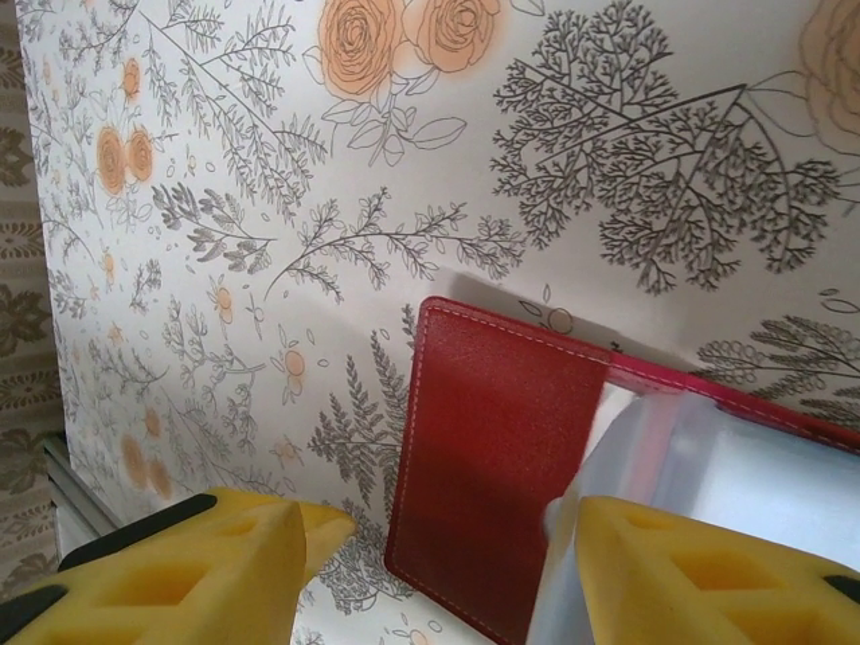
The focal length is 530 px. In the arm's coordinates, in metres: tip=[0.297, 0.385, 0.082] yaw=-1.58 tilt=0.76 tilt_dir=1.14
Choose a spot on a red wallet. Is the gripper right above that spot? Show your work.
Red wallet: pixel (505, 390)
Going straight down, the gripper lands at: (585, 428)
Offset right in the picture ≈ -0.024 m
Offset up in the picture ≈ 0.007 m
Picture right, in the arm's axes = (cos(yaw), sin(yaw)) = (cos(-1.58), sin(-1.58)) = (-0.009, -1.000)
Picture up, in the arm's axes = (-sin(yaw), cos(yaw)) = (1.000, -0.009)
Move = offset right × picture right + offset up × picture up = -0.024 × (-0.009, -1.000) + 0.007 × (1.000, -0.009) = (0.007, 0.024) m
New position = tip + move = (0.297, 0.385) + (0.007, 0.024) = (0.304, 0.409) m
Distance to move = √(0.007² + 0.024²) = 0.025 m
Lined up (within 0.02 m)? 0.025 ≥ 0.02, so no
